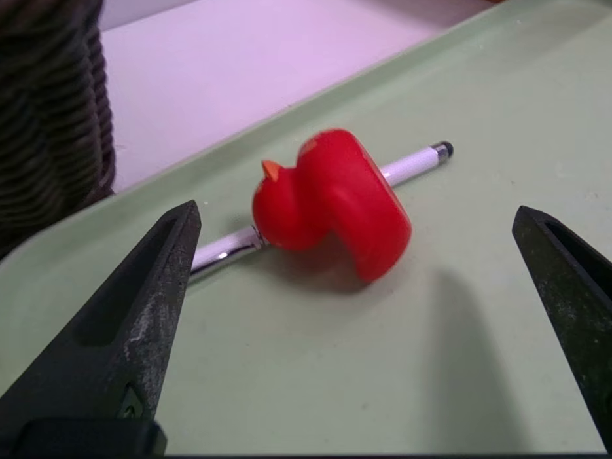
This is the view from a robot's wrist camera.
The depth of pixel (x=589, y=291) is 3.2 in.
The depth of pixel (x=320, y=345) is 5.3 in.
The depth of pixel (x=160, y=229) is 4.1 in.
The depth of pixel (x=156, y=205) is 6.9 in.
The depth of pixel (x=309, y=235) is 5.4 in.
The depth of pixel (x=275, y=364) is 5.2 in.
